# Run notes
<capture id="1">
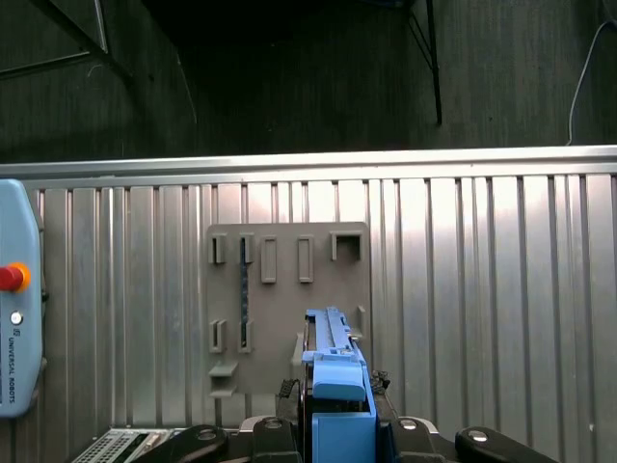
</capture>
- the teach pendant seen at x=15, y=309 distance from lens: 18 inches
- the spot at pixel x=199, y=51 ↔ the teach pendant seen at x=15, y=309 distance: 46 inches
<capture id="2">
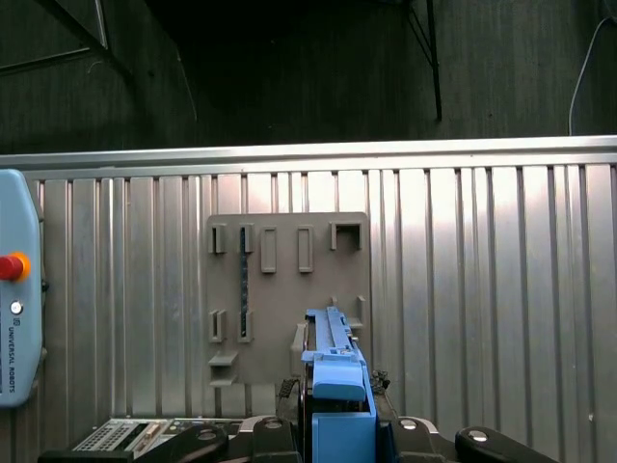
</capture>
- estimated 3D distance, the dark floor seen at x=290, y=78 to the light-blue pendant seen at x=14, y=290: 43 inches
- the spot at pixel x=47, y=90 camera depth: 53 inches
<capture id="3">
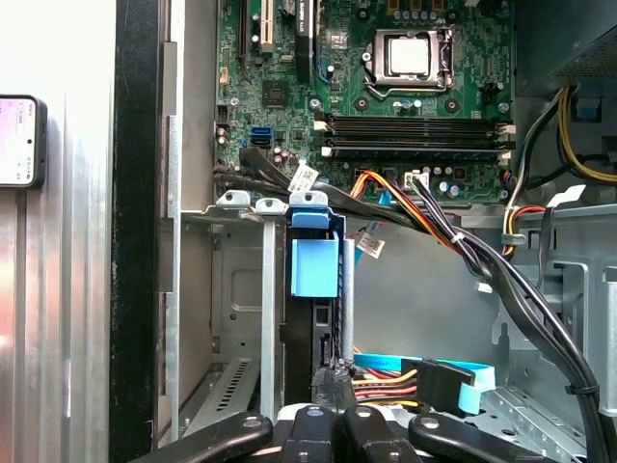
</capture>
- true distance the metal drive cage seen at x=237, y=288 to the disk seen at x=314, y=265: 7 inches
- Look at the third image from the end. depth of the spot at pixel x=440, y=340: 19 inches
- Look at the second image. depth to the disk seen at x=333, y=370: 5 inches
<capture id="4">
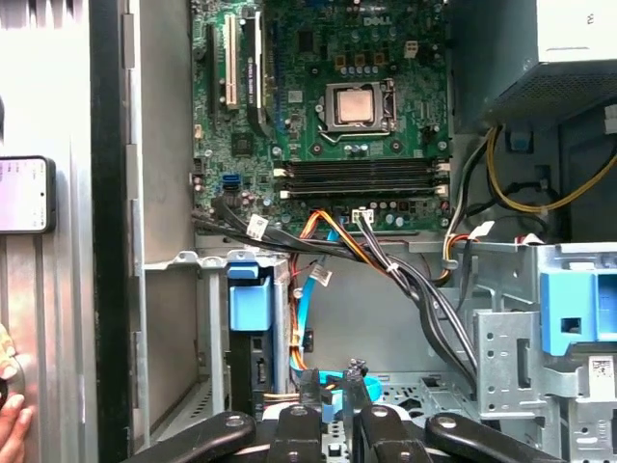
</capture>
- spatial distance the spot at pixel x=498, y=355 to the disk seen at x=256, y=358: 6 inches
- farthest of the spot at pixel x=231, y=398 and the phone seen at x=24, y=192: the phone seen at x=24, y=192
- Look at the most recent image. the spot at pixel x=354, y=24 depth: 14 inches
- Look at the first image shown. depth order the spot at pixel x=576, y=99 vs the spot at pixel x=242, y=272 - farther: the spot at pixel x=576, y=99
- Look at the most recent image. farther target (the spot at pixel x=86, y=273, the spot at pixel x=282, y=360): the spot at pixel x=86, y=273
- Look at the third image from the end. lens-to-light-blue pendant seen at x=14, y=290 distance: 18 inches
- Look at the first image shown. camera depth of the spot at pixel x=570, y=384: 19 inches
